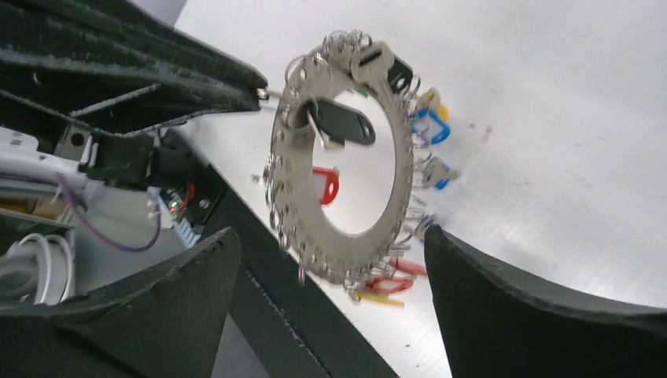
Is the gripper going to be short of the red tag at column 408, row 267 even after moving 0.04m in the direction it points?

yes

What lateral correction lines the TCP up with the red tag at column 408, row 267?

7.4cm right

